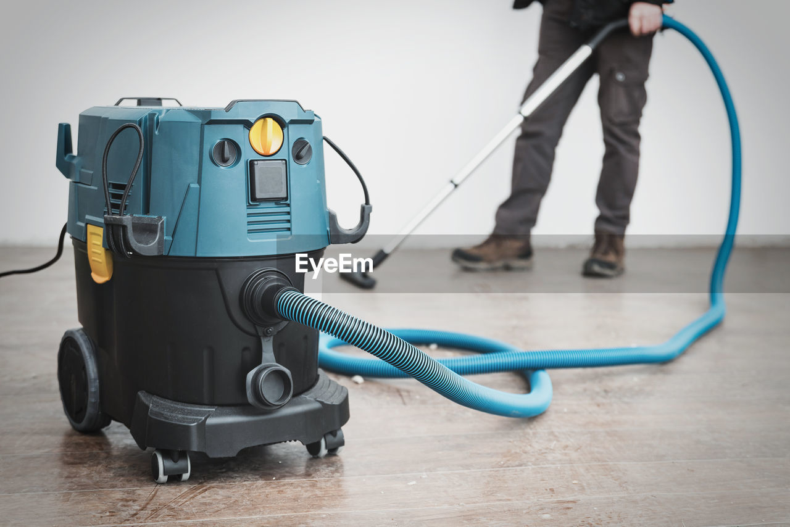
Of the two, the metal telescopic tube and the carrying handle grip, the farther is the metal telescopic tube.
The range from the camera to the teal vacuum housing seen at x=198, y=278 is 1.89 m.
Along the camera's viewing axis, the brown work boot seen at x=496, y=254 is 3.83 m out.
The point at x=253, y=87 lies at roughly 3.98 m from the camera.
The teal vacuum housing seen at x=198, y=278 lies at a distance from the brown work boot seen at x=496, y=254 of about 2.04 m.
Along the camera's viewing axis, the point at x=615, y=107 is 3.61 m out.
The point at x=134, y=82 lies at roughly 3.90 m from the camera.
